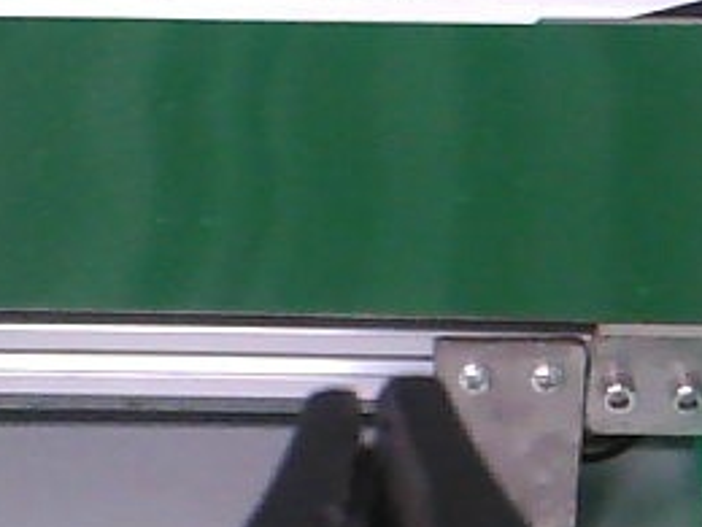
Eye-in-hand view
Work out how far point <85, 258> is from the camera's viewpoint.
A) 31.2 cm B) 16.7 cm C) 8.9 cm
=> A
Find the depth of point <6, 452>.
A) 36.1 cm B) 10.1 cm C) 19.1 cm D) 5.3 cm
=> A
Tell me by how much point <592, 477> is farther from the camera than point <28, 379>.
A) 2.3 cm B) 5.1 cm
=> B
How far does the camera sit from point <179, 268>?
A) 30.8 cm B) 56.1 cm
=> A
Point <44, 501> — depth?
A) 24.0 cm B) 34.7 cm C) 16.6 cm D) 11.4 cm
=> B
